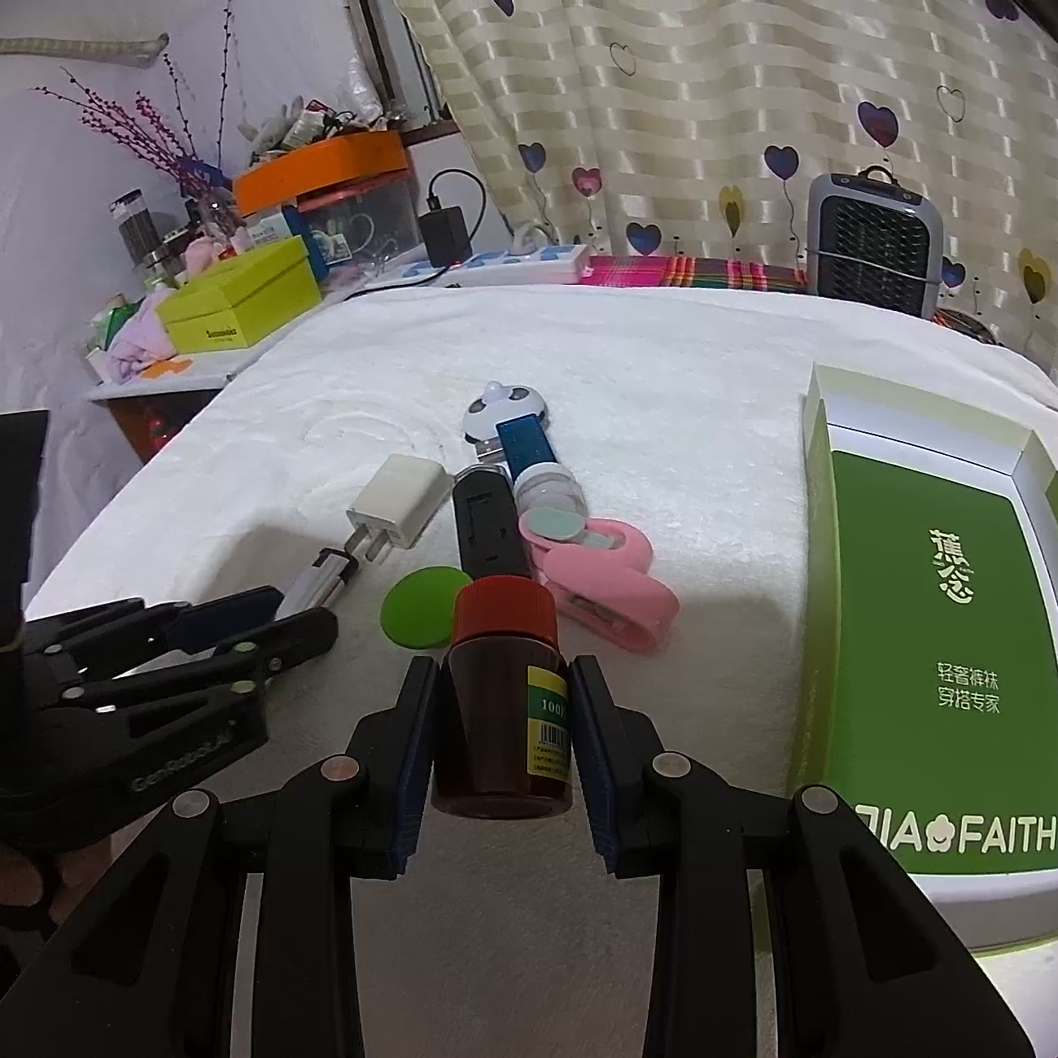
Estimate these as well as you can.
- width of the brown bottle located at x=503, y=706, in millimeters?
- ~27 millimeters
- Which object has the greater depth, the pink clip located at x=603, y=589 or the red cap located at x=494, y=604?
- the pink clip
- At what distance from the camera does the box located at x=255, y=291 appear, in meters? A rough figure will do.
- ~0.54 meters
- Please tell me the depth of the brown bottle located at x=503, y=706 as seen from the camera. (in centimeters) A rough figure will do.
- ~10 centimeters
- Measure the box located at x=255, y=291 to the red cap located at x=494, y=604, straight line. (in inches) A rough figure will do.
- ~25 inches
